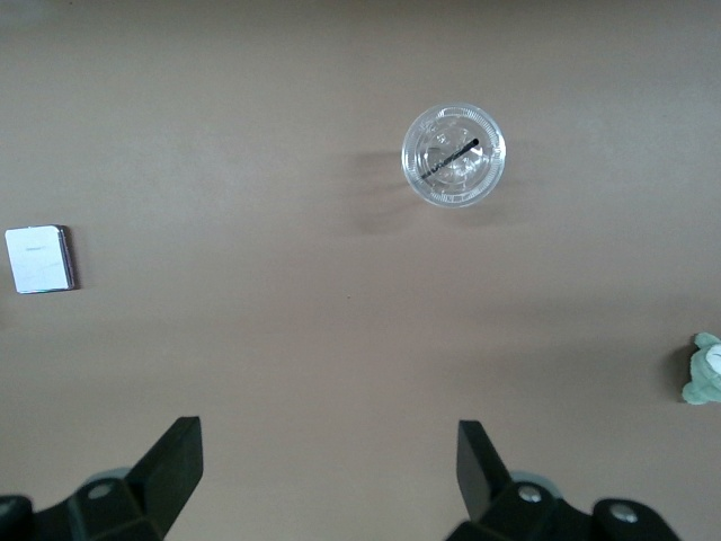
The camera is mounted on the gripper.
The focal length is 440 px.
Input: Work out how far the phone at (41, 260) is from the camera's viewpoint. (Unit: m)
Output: 0.571
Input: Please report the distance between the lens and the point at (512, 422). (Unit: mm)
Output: 585
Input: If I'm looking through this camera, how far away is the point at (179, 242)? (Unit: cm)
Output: 57.4
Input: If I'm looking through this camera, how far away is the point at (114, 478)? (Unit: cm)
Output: 11.4
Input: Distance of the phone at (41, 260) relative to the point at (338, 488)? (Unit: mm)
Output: 505
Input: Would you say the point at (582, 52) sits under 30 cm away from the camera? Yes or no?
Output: No.
